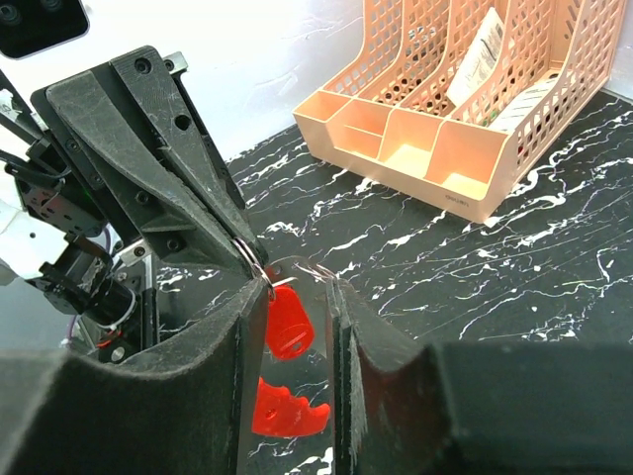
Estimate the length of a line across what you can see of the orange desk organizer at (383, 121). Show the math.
Actual span ≈ 33.6 cm
Edges: (364, 35), (570, 119)
Span in the image = √((570 - 364)² + (119 - 35)²) = 222 px
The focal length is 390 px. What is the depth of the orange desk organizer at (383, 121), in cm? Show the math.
Distance from the camera = focal length · actual span / span in the image = 390 · 33.6 / 222 = 59.0 cm
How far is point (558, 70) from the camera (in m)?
0.582
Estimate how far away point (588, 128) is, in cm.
50.1
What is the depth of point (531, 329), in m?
0.368
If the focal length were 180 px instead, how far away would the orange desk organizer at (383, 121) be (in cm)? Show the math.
Distance from the camera = focal length · actual span / span in the image = 180 · 33.6 / 222 = 27.2 cm
